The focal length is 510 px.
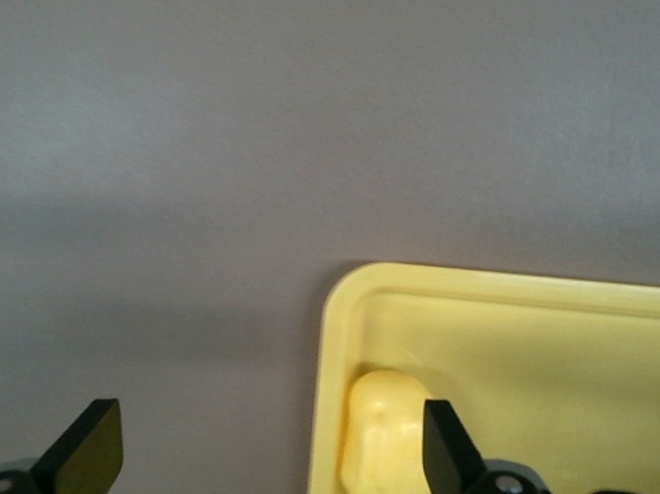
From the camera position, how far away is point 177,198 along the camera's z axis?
13.22 inches

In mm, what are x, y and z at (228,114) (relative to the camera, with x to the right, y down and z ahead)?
(-66, -86, 327)

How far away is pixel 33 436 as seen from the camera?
14.34 inches

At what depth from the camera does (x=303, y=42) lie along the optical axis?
318 millimetres

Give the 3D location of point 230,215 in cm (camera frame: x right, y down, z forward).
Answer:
(-6.6, -2.1, 33.5)

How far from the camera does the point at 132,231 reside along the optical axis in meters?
0.341

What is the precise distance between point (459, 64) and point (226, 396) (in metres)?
0.265

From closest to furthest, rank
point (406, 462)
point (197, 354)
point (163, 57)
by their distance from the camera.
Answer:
1. point (406, 462)
2. point (163, 57)
3. point (197, 354)

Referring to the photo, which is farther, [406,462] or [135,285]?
[135,285]

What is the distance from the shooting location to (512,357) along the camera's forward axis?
13.18 inches

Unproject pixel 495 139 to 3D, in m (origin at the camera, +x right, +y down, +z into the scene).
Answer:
(0.101, -0.066, 0.317)

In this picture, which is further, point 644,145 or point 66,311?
point 66,311

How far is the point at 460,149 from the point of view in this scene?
0.319 m

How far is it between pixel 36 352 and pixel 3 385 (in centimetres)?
3.8

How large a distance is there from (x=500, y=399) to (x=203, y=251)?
21.8 centimetres

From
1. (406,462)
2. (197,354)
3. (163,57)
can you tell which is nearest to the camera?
(406,462)

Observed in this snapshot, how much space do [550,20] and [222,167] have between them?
0.219 metres

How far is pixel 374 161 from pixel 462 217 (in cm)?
6.5

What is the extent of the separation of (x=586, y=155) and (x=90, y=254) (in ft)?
1.073

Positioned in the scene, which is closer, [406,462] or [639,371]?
[406,462]

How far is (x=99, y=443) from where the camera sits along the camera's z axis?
0.442 ft

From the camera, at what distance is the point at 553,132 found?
12.39 inches

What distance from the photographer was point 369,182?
0.326 metres
